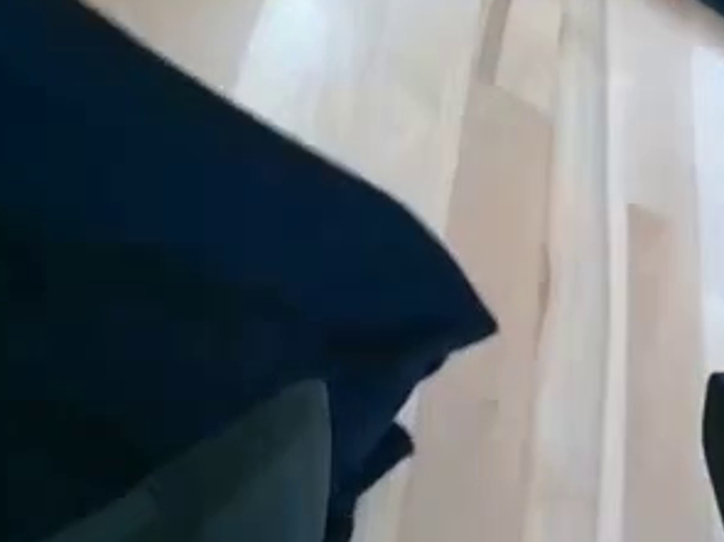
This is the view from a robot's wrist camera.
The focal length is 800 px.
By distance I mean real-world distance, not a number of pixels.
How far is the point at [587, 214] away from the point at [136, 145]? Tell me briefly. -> 0.20m or so.
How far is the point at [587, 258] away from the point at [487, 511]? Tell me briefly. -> 0.13m or so.
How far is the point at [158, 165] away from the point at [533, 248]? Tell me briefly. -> 0.16m or so.
